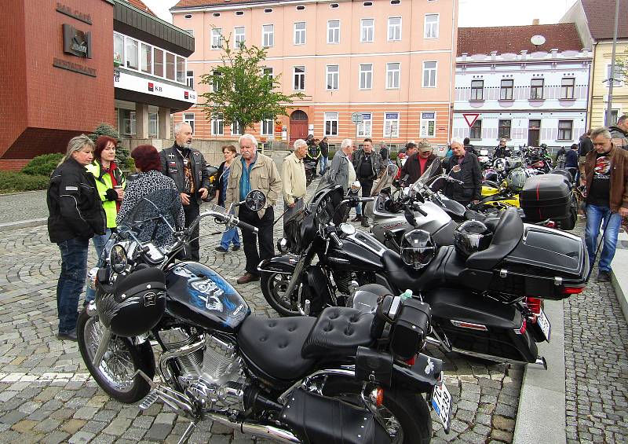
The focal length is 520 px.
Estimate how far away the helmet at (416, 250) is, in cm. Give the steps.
Endpoints: (418, 229), (418, 270)
True span ≈ 31.5 cm
Apparent span = 270 - 229 = 41 px
Depth = focal length * true span / apparent span = 520 * 31.5 / 41 = 399.5 cm
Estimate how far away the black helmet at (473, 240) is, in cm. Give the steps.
Endpoints: (453, 235), (492, 235)
True span ≈ 28.7 cm
Apparent span = 492 - 453 = 39 px
Depth = focal length * true span / apparent span = 520 * 28.7 / 39 = 382.7 cm
